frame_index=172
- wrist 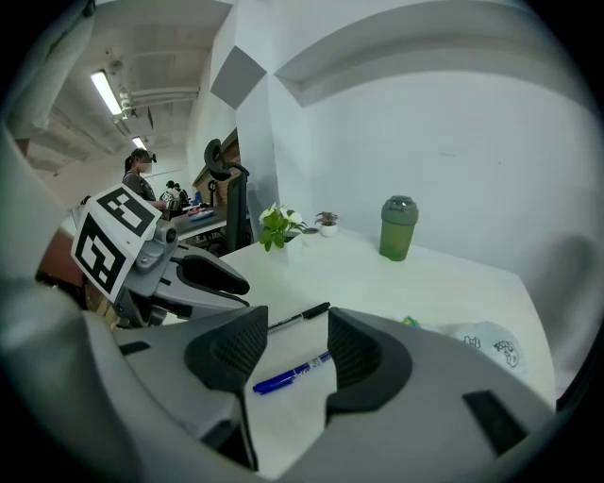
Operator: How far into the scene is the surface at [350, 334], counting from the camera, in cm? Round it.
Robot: It's about 7 centimeters away.
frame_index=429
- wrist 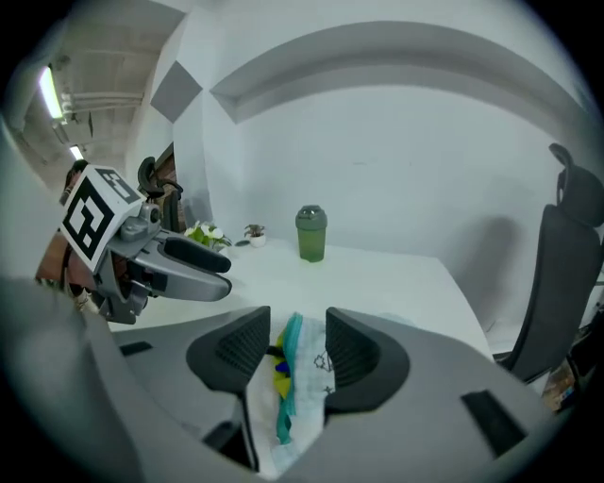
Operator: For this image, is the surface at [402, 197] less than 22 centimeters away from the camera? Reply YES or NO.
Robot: NO.
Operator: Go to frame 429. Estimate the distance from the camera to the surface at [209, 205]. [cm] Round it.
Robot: The camera is 57 centimeters from the surface at [209, 205].
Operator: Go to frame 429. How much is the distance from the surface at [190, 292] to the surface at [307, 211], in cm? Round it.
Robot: Estimated: 30 centimeters.
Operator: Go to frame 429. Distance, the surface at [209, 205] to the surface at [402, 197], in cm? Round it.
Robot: Just about 78 centimeters.
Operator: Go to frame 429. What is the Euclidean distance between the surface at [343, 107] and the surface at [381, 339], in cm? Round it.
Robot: It's about 62 centimeters.
